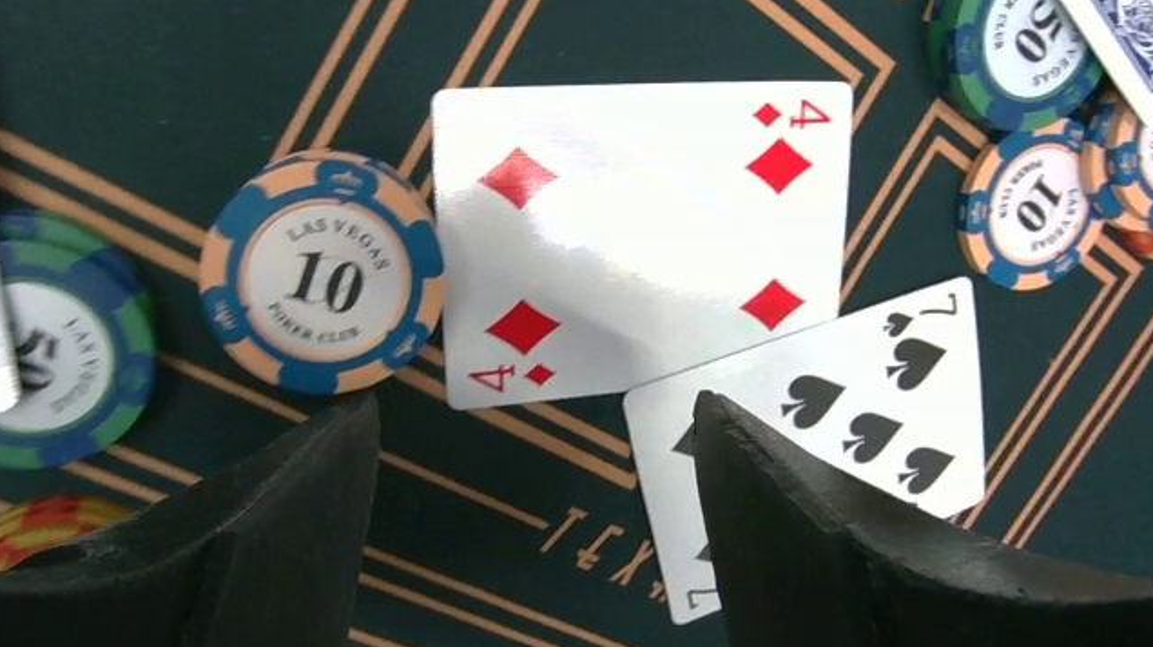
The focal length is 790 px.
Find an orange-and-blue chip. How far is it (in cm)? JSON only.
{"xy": [325, 272], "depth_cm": 13.1}
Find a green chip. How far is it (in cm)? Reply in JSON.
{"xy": [58, 345], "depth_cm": 13.0}
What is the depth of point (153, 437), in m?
0.148
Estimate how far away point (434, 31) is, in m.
0.142
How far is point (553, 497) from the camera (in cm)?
17.2
